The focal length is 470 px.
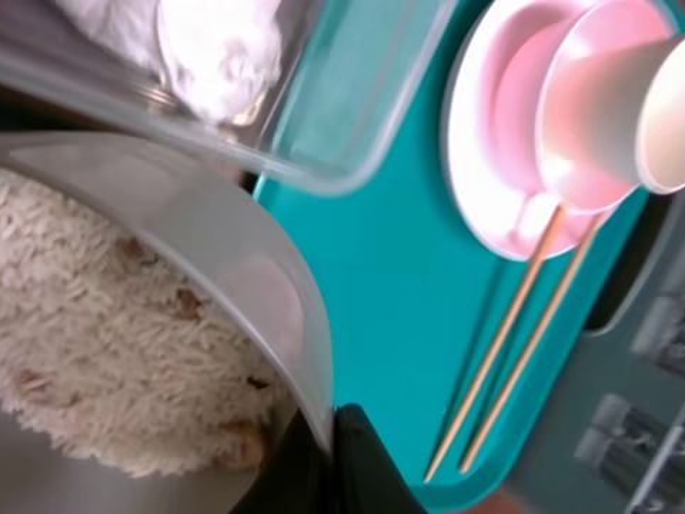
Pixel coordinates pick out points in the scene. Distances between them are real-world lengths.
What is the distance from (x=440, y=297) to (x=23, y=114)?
257 mm

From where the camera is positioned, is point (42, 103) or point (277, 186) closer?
point (42, 103)

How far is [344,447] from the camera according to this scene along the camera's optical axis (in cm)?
7.2

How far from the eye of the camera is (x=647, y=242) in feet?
1.22

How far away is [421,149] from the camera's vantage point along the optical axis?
0.28 meters

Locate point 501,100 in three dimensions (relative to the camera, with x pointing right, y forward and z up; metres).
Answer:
(0.094, 0.277, 0.093)

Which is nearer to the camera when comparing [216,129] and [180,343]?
[180,343]

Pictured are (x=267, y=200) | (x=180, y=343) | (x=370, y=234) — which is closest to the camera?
(x=180, y=343)

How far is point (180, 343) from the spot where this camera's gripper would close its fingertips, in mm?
48

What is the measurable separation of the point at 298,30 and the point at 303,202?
8.5 cm

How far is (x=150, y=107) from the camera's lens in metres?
0.20

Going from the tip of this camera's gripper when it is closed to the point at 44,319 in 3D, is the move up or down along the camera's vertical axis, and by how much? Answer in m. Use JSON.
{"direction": "up", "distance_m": 0.018}

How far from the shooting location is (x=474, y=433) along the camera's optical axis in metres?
0.39

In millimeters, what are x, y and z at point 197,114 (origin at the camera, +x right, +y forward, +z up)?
(-59, 188, 58)

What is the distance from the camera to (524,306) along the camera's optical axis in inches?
14.46

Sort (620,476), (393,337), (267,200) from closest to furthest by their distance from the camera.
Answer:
(267,200) < (393,337) < (620,476)

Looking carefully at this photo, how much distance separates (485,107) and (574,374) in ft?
0.80

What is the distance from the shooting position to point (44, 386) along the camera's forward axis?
121 millimetres

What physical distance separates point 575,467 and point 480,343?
13.1 cm

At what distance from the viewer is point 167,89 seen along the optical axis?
0.17 m

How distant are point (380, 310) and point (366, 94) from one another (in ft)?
0.56

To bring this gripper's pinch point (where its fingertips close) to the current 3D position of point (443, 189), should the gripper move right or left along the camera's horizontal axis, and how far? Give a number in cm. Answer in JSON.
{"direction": "right", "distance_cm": 6.7}

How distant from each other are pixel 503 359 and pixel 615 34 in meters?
0.24

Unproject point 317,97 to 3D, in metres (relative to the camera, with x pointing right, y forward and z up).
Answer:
(-0.013, 0.229, 0.079)

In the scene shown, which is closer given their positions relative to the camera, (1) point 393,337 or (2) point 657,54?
(2) point 657,54

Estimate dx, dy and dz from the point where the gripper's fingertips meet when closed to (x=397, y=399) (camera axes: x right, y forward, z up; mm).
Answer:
(43, 239, -68)

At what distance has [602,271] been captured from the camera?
38.2 centimetres
